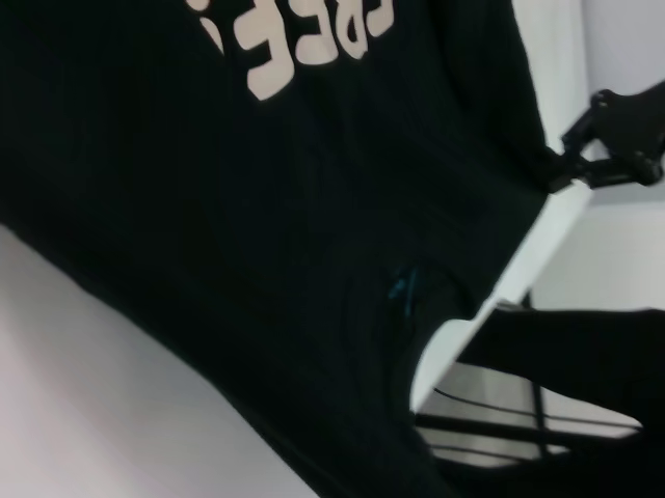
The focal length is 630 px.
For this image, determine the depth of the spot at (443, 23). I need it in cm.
About 42.3 cm
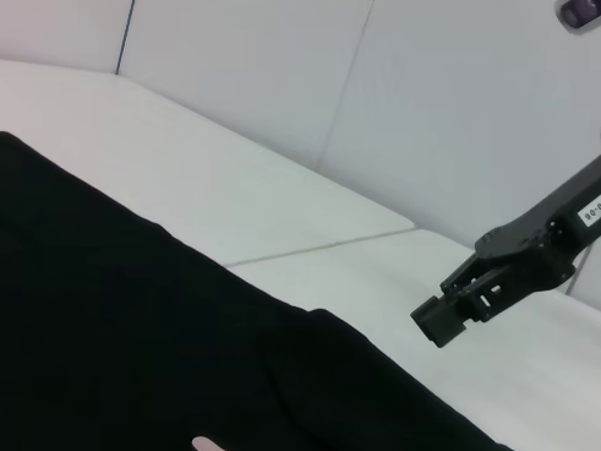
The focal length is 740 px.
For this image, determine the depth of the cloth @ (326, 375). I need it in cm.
About 47.2 cm
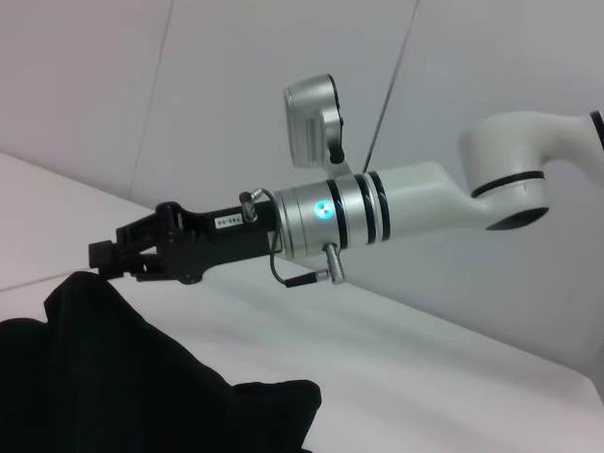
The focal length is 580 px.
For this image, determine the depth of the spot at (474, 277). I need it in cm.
About 82.1 cm
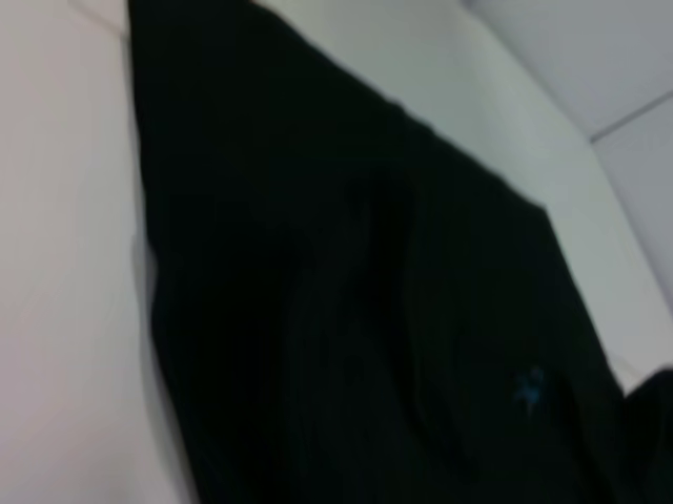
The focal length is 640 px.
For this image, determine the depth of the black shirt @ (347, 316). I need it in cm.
About 31.8 cm
